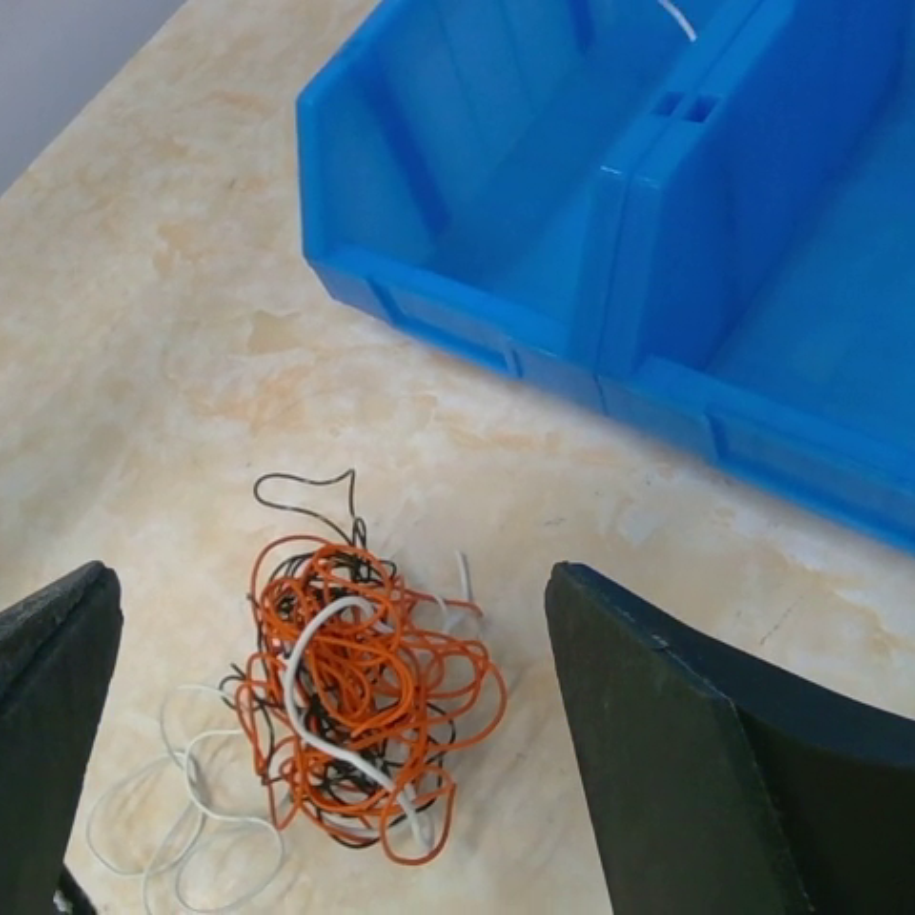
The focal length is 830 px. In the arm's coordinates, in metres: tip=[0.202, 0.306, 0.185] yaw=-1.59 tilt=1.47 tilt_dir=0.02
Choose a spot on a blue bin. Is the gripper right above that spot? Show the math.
Blue bin: at (854, 256)
Spot straight below the gripper: (537, 782)
Gap right in the image: about 0.153 m
Gap up in the image: about 0.182 m
Image right, in the arm's axes = (cos(yaw), sin(yaw)) = (cos(-1.59), sin(-1.59)) = (-0.019, -1.000)
Image up, in the arm's axes = (-sin(yaw), cos(yaw)) = (1.000, -0.019)
Move = gap right * image right + gap up * image up = 0.153 * (-0.019, -1.000) + 0.182 * (1.000, -0.019) = (0.179, -0.156) m
Target = tip + move = (0.202, 0.306) + (0.179, -0.156) = (0.381, 0.150) m
Length of the move = sqrt(0.179^2 + (-0.156)^2) = 0.237 m
Lined up (within 0.02 m)? 0.237 >= 0.02, so no
